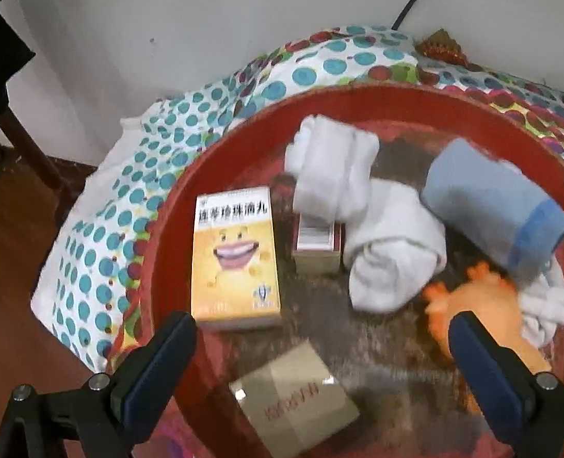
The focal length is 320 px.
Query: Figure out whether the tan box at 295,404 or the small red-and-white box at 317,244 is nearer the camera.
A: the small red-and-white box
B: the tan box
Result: B
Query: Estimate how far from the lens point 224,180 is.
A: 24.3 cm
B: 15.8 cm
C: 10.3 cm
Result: A
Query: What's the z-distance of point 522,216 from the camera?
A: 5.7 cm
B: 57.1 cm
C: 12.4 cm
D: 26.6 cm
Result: C
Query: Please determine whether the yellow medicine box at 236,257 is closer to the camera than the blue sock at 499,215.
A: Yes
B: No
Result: B
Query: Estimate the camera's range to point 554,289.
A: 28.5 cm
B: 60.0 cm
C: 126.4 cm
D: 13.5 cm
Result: D
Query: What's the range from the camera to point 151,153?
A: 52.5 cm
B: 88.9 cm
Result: A
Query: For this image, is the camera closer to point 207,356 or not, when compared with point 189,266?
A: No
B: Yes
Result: B
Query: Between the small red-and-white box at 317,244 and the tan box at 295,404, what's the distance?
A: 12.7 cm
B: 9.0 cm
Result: B
